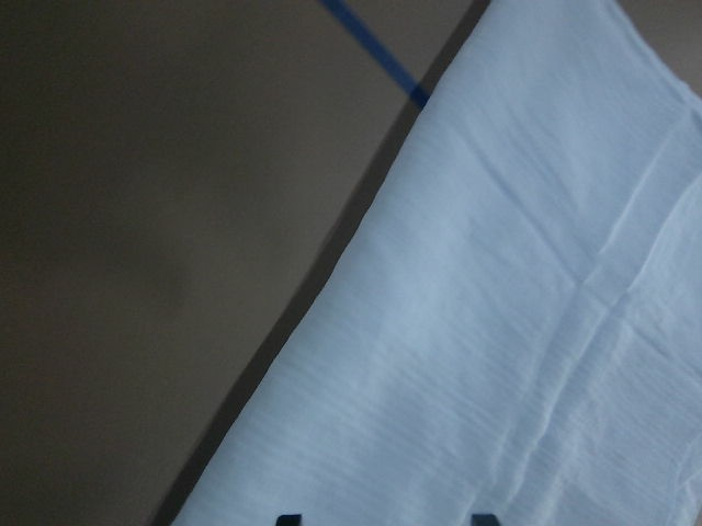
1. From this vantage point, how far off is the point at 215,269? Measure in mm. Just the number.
206
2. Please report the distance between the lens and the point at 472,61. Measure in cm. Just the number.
24.6
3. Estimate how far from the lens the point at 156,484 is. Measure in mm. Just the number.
204
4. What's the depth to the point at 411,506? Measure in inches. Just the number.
9.8
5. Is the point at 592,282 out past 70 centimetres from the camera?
nope
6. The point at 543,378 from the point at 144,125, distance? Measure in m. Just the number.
0.231
